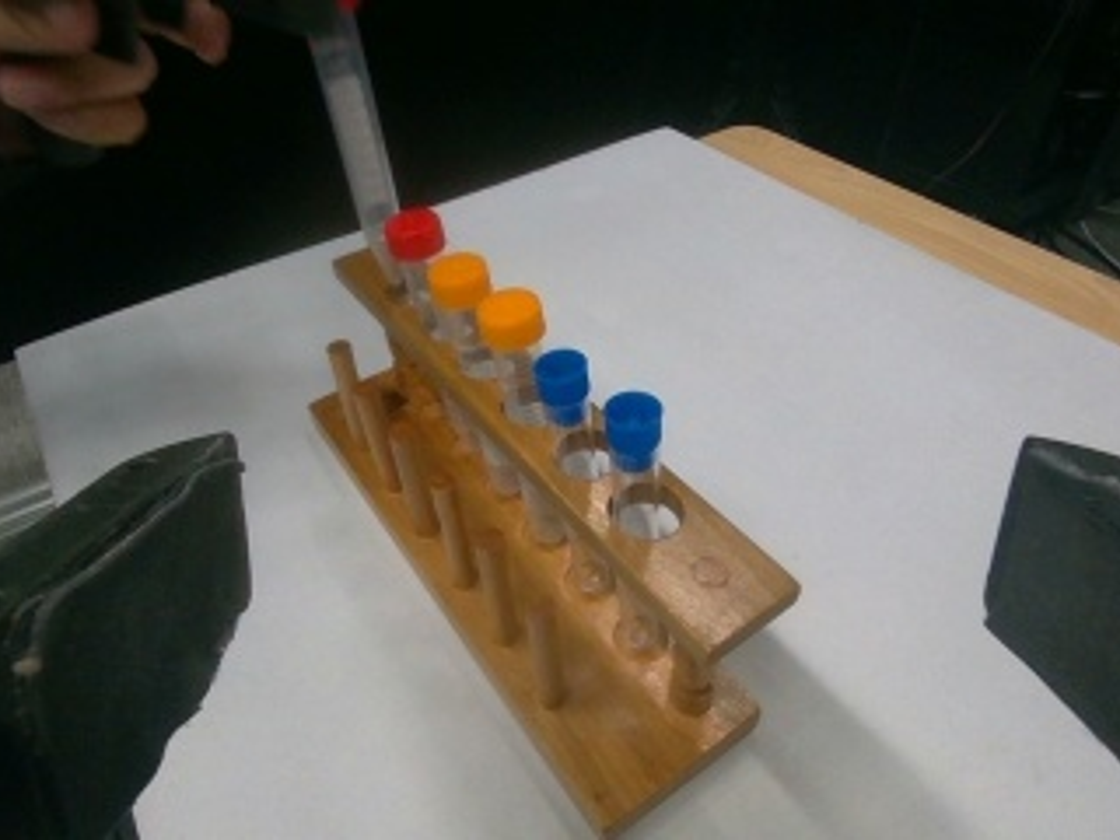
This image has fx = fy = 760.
- the orange cap @ (509, 313) width, estimated: 2.0 cm
- the red cap @ (411, 229) camera distance: 26.6 cm
